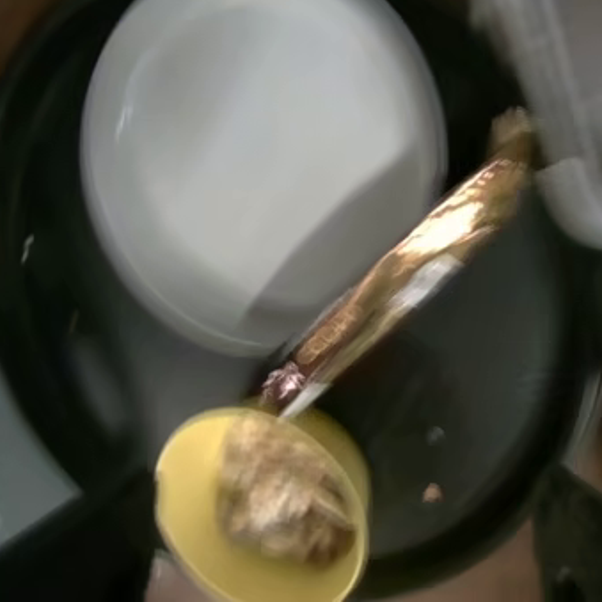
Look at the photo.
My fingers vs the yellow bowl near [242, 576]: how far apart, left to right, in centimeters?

For the yellow bowl near [242, 576]: 5.7 cm to the left.

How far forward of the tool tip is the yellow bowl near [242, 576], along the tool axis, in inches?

Roughly 6.0 in ahead of the tips.

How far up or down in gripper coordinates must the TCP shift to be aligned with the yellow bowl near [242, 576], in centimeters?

In the gripper frame, the vertical correction needed to align with the yellow bowl near [242, 576] is 21.5 cm down.

